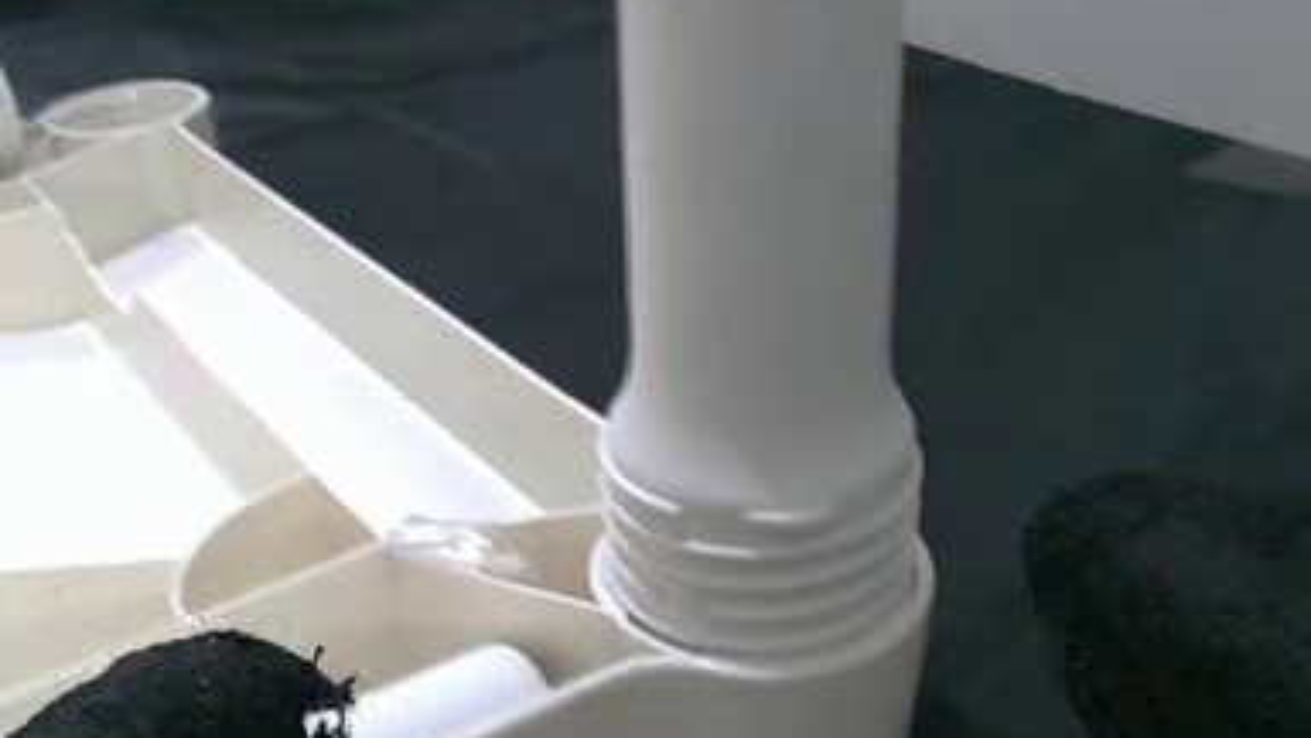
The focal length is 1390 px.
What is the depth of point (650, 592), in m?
0.20
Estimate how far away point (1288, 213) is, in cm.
37.0
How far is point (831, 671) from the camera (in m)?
0.20
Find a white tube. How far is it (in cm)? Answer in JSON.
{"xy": [759, 439], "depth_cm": 18.2}
